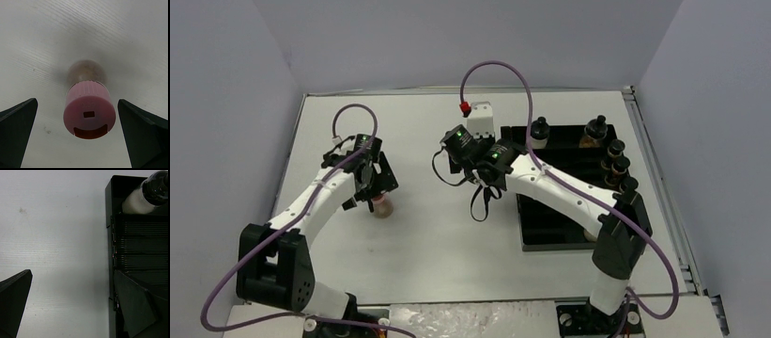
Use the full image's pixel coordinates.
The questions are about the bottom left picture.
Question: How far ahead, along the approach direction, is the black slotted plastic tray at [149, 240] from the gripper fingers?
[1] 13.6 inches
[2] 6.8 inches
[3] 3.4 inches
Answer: [2] 6.8 inches

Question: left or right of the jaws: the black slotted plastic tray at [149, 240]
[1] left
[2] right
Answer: [2] right

